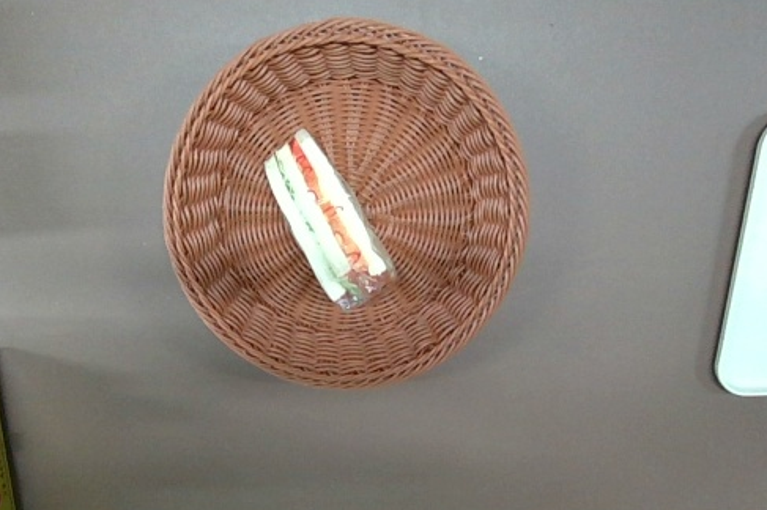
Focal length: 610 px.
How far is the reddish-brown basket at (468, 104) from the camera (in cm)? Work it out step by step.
Actual span: about 29.2 cm
Edges: (345, 19), (345, 388)
Span in the image = 388 - 19 = 369 px
Depth = focal length * actual span / span in the image = 610 * 29.2 / 369 = 48.3 cm
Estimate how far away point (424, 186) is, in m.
0.52
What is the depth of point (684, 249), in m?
0.56
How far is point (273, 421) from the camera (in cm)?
60.7
